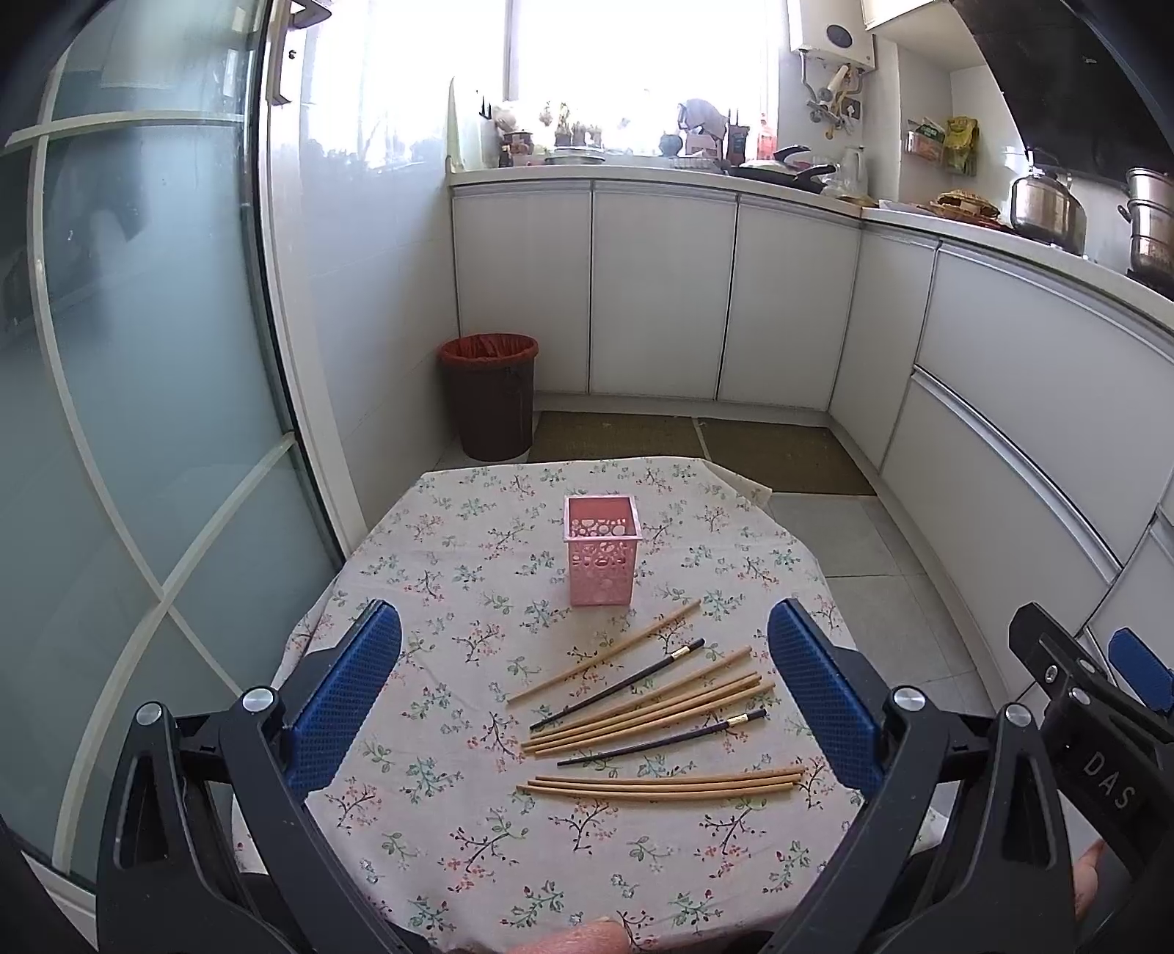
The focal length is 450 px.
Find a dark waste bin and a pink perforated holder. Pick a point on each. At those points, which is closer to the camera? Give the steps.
Dark waste bin: at (490, 397), depth ≈ 111.6 cm
Pink perforated holder: at (602, 549), depth ≈ 44.6 cm
Depths: 44.6 < 111.6
Closer to the camera: pink perforated holder
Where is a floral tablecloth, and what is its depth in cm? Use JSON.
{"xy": [456, 823], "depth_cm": 28.1}
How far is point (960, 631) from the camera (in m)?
0.69
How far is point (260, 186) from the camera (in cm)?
28.7
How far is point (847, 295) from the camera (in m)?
1.14
